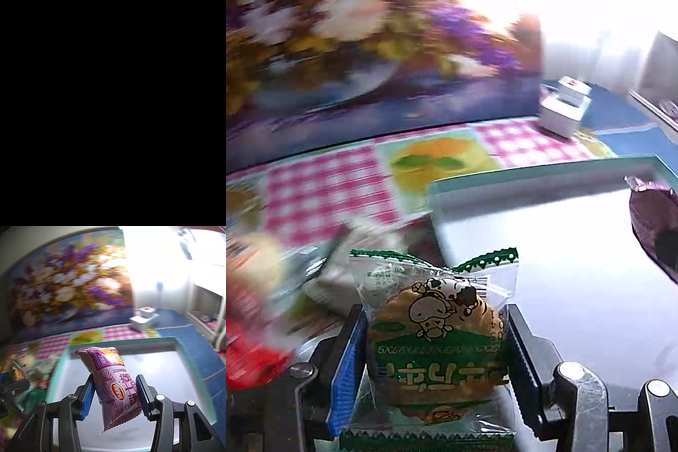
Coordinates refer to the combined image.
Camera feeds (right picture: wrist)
| camera range to the floral painting at (311, 15) | 0.25 metres |
| direct distance the pink checked tablecloth at (316, 187)–the floral painting at (311, 15) | 0.19 metres |
| farther one between the point at (453, 411) and the white box at (565, 107) | The white box at (565, 107) |
| foreground pick, the pink checked tablecloth at (316, 187) vs the point at (326, 407) | The point at (326, 407) |
| estimated depth of the point at (582, 372) | 0.07 metres |
